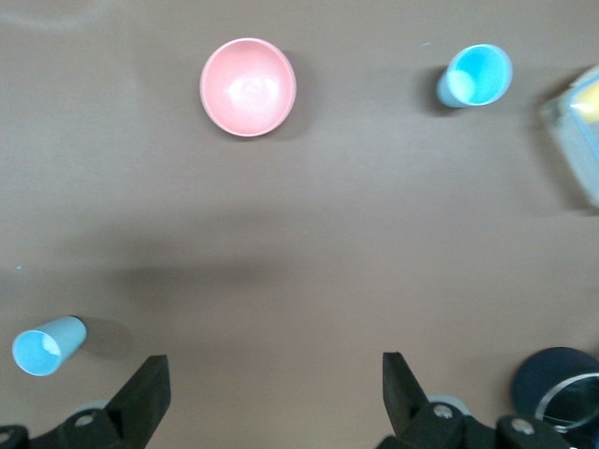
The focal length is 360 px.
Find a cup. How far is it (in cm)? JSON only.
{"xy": [477, 77], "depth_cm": 52.3}
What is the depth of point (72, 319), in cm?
63.7
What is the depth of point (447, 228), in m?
0.577
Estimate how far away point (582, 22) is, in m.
0.518
